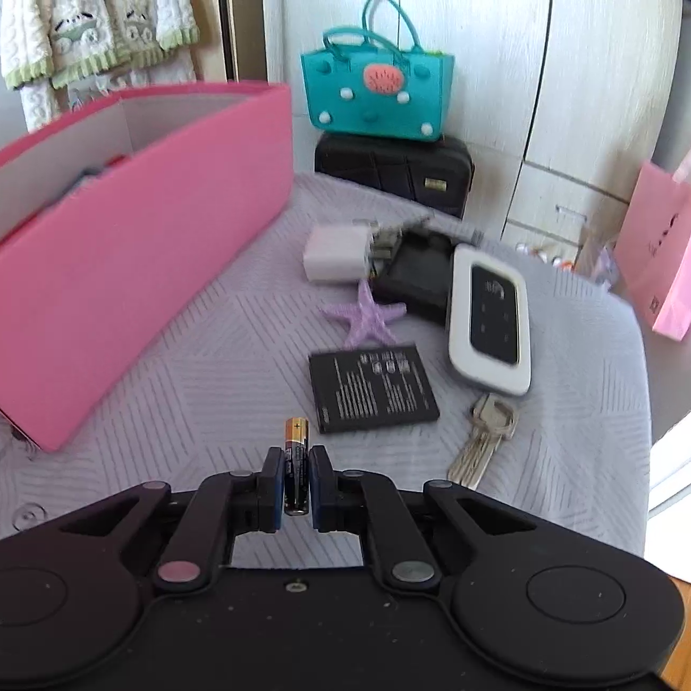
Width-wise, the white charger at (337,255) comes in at 4.3 cm.
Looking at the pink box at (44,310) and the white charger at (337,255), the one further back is the white charger.
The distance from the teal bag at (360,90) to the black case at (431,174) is 24.5 cm.
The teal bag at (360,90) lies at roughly 69.5 cm from the camera.
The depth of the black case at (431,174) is 75.8 cm.
